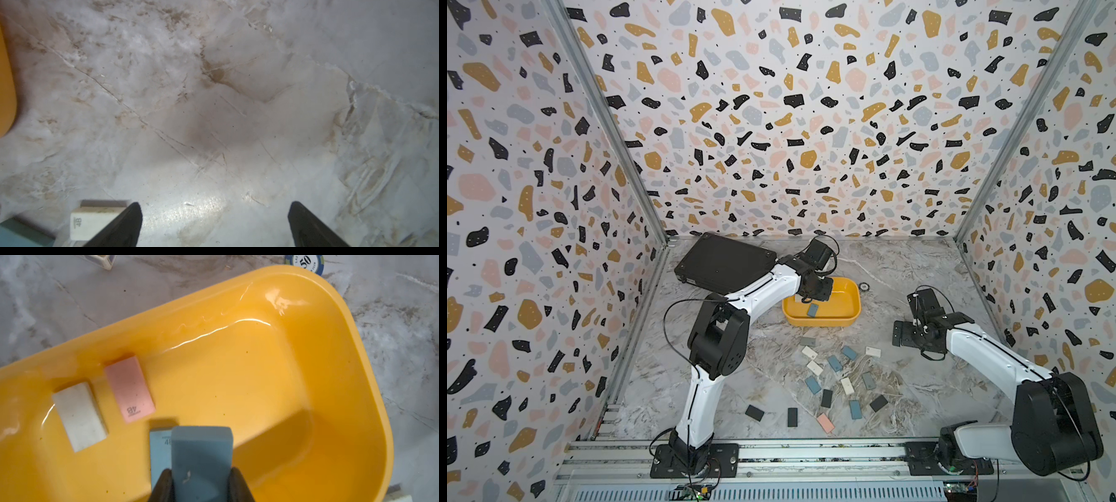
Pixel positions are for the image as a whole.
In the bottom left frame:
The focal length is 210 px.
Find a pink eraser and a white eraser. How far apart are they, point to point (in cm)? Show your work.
Pink eraser: at (130, 389), depth ~ 15.6 cm
White eraser: at (81, 417), depth ~ 15.4 cm
Offset in the image plane ~ 4.0 cm
Depth offset = 15.6 - 15.4 = 0.2 cm
Total distance = sqrt(offset in the image plane**2 + depth offset**2) = sqrt(4.0**2 + 0.2**2) = 4.0 cm
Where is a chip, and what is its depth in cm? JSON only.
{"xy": [305, 257], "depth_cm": 19.6}
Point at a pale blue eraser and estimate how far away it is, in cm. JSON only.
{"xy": [159, 450], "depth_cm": 15.8}
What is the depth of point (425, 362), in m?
0.217
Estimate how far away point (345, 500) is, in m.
0.135
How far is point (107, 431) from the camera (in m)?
0.163
